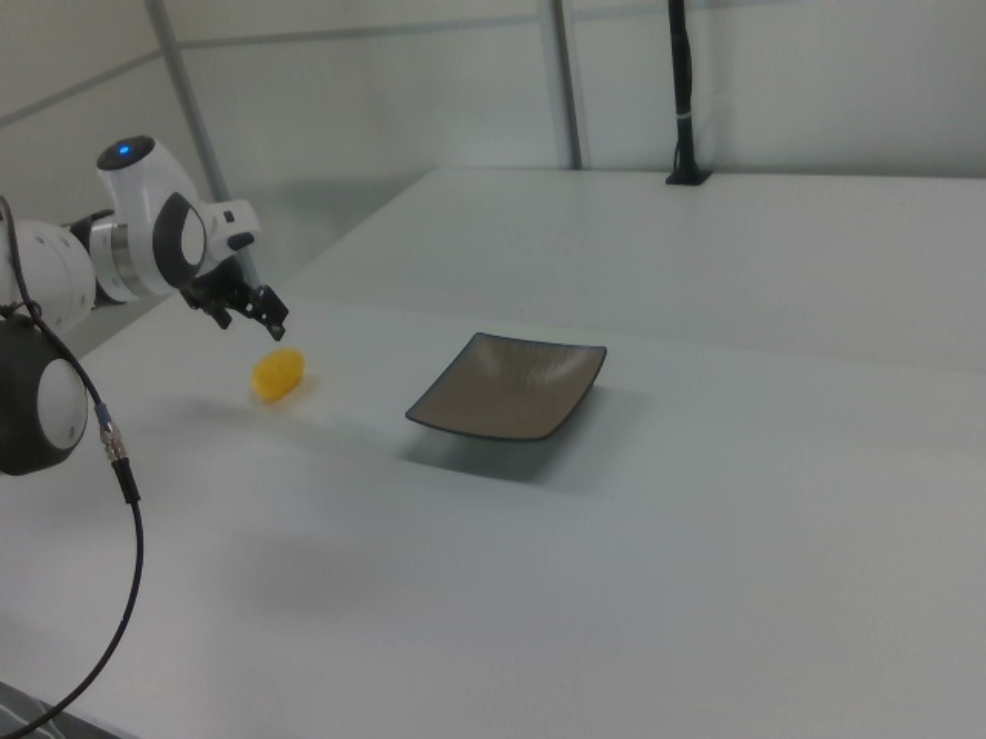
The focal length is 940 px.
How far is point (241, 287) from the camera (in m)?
1.239
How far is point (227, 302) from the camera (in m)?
1.252
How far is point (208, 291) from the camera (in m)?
1.211
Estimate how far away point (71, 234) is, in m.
0.842
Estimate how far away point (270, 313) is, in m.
1.252
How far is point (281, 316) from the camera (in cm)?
127.2
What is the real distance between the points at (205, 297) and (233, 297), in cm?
4.1
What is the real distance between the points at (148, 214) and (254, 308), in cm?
26.0
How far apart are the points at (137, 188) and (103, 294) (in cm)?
12.6
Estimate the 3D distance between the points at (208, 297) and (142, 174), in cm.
21.8
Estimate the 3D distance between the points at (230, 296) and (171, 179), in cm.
21.3
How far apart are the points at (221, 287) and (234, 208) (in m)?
0.103
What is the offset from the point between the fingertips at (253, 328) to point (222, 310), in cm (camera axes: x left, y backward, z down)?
4.4, 0.2, -2.6
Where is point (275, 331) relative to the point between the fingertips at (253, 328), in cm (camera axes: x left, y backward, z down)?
-3.9, 3.6, 0.6
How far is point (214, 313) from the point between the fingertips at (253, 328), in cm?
5.7
